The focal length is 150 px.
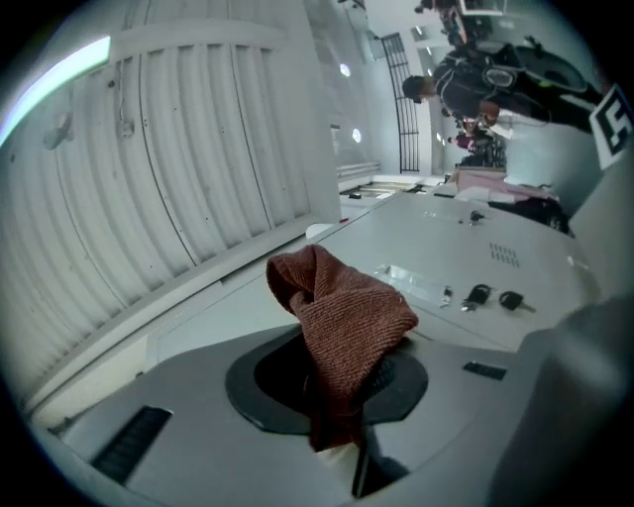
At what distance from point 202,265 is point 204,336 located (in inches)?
44.28

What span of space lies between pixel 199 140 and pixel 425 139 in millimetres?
6467

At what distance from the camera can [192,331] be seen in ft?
0.514

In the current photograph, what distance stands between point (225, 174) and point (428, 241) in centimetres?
130.7

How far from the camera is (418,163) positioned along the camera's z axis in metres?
4.758

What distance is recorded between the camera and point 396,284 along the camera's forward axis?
181mm

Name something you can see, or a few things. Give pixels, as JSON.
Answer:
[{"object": "cloth", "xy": [342, 321]}]

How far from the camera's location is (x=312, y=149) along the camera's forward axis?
1193 millimetres

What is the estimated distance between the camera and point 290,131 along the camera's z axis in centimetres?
116.2

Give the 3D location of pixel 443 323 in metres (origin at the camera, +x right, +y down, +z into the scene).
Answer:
(0.131, 0.075, 0.121)

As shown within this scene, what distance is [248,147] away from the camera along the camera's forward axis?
994 mm

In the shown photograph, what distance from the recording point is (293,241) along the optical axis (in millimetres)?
1406

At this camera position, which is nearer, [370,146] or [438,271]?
[438,271]

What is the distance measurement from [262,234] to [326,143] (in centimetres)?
102.7

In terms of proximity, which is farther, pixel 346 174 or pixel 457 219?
pixel 346 174

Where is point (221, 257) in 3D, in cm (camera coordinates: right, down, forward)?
(-76.3, 4.7, 105.2)

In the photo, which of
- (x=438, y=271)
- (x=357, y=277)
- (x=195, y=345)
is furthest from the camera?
(x=438, y=271)

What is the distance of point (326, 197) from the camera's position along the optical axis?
55.77 inches
